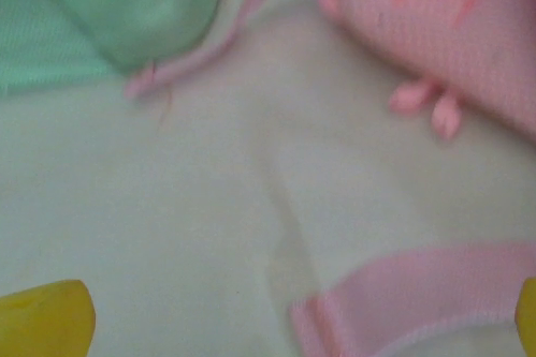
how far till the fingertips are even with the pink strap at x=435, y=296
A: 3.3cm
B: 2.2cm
A
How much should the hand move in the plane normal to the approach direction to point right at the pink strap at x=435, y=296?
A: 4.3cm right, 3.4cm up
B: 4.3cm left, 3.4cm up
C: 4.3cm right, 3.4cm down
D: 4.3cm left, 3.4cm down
C
